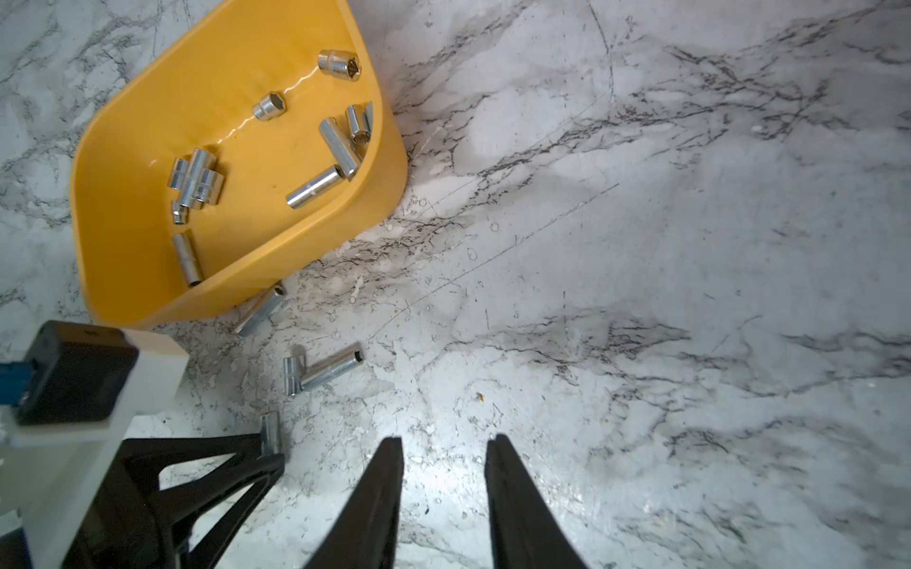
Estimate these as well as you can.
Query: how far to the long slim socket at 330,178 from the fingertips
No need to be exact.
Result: 8 in
